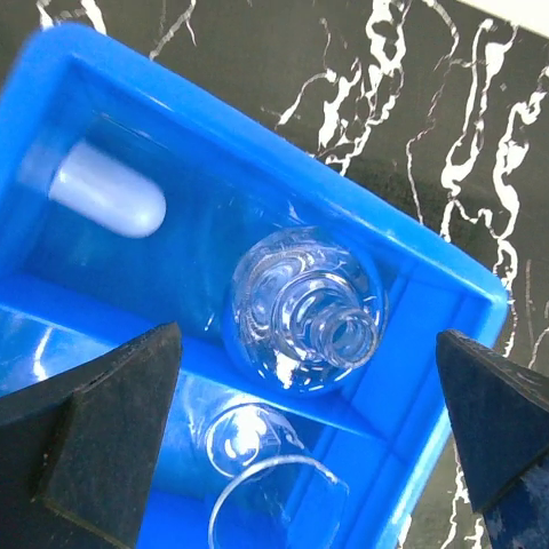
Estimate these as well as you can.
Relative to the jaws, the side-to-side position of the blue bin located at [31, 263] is 129 mm to the left.
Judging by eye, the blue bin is 202 mm from the camera.
